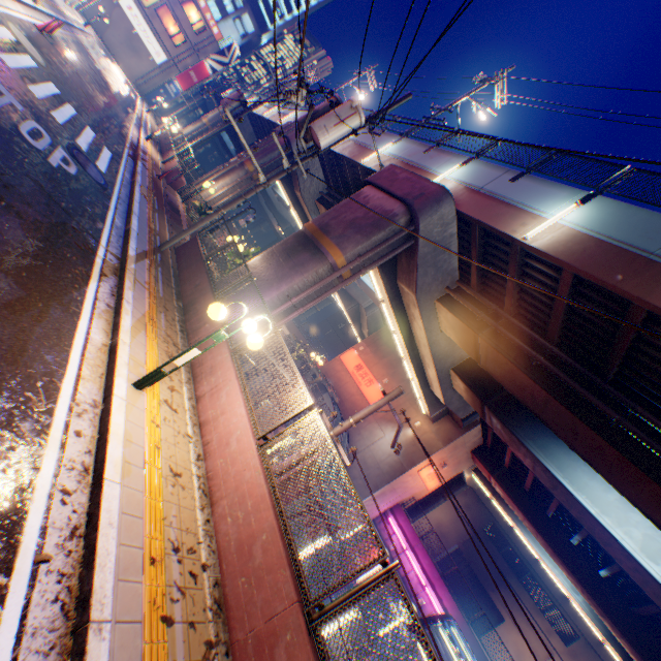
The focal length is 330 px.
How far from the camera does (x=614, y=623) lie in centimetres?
1744

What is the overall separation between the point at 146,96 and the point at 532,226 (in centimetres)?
5225

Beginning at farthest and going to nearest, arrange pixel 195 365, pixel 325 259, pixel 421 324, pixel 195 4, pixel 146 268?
pixel 195 4, pixel 421 324, pixel 325 259, pixel 146 268, pixel 195 365

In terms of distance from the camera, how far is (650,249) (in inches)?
308

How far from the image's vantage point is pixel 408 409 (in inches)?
998

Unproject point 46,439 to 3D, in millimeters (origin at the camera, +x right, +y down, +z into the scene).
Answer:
(-3178, 1222, 3705)

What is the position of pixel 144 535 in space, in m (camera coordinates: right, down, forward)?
(-2.19, 2.40, 3.88)

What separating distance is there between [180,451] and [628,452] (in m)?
10.5

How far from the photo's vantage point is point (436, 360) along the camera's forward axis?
656 inches

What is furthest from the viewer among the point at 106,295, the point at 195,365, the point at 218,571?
the point at 195,365

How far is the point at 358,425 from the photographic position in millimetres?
26078

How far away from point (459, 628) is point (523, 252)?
894 inches

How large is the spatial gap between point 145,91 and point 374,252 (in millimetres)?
48498

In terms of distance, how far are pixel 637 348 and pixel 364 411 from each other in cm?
717

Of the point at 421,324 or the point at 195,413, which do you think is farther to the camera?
the point at 421,324

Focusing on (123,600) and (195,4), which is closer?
(123,600)

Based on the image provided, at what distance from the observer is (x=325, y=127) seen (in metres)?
10.0

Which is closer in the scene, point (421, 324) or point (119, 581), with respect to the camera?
point (119, 581)

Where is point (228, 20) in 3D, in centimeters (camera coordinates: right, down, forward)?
(-1899, -5793, 6169)

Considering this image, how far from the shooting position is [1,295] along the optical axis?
4.28 meters

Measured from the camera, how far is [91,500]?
3.71m

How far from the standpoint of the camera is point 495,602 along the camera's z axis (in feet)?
115

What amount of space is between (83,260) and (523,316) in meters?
13.0
